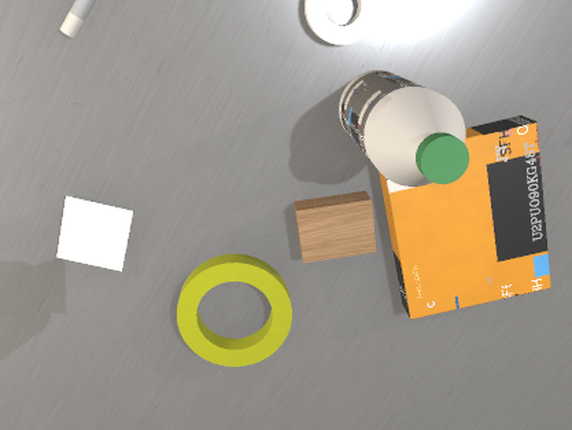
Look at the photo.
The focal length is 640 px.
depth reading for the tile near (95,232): 24.3 inches
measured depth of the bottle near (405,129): 17.0 inches
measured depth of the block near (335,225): 23.9 inches
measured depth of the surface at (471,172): 23.4 inches
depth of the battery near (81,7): 21.7 inches
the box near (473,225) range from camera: 24.0 inches
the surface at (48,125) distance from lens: 23.4 inches
